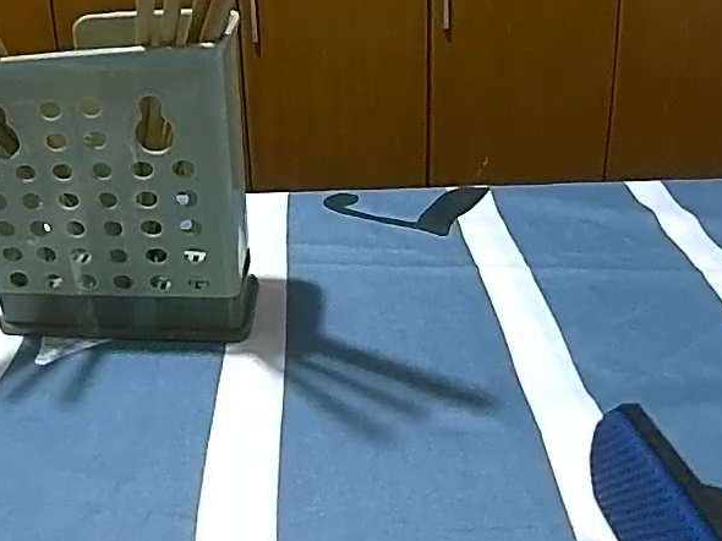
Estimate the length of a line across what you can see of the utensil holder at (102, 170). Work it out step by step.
Actual span ≈ 15.7 cm
Edge pixels: (82, 17), (106, 337)
Span in the image = √((106 - 82)² + (337 - 17)²) = 321 px
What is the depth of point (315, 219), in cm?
46.0
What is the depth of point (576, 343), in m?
0.335
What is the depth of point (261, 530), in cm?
24.7
